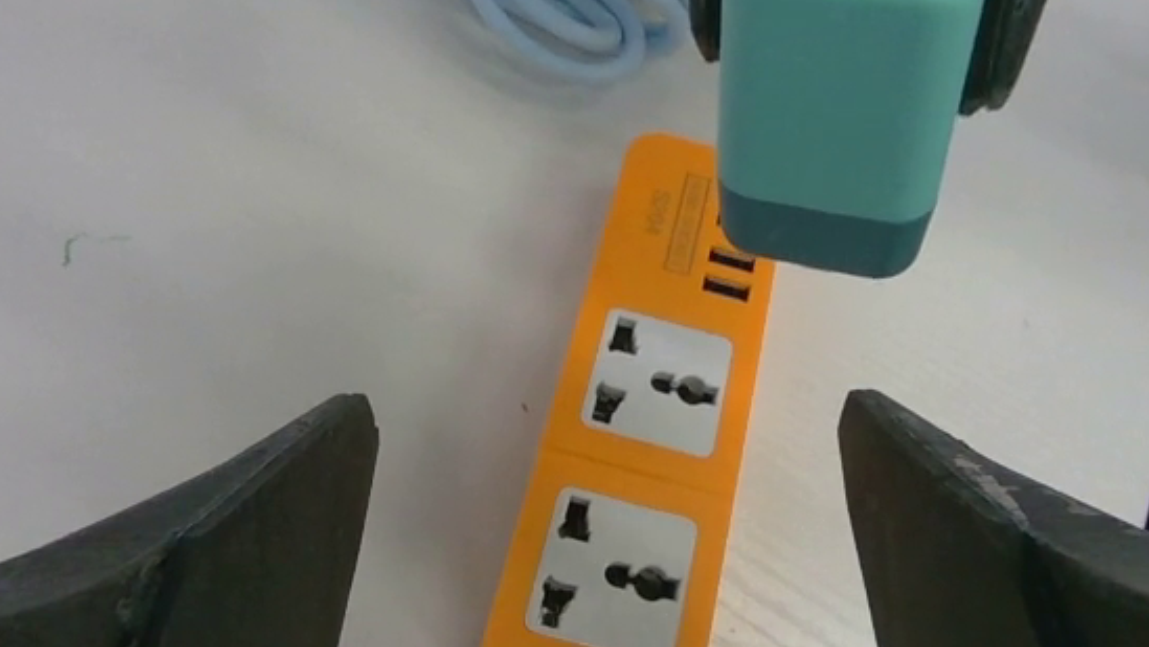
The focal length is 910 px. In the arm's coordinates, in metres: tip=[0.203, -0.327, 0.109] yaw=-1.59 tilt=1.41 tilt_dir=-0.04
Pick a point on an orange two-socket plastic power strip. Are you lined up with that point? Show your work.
Orange two-socket plastic power strip: at (628, 484)
Going straight down, the gripper lands at: (575, 527)
Offset right in the image: about 0.013 m
Offset up in the image: about 0.010 m
Image right, in the arm's axes = (cos(yaw), sin(yaw)) = (cos(-1.59), sin(-1.59)) = (-0.019, -1.000)
Image up, in the arm's axes = (-sin(yaw), cos(yaw)) = (1.000, -0.019)
Move = offset right * image right + offset up * image up = 0.013 * (-0.019, -1.000) + 0.010 * (1.000, -0.019) = (0.010, -0.013) m
Goal = tip + move = (0.203, -0.327) + (0.010, -0.013) = (0.213, -0.340) m
Distance to move = sqrt(0.010^2 + (-0.013)^2) = 0.016 m
Lined up (within 0.02 m)? 0.016 < 0.02, so yes
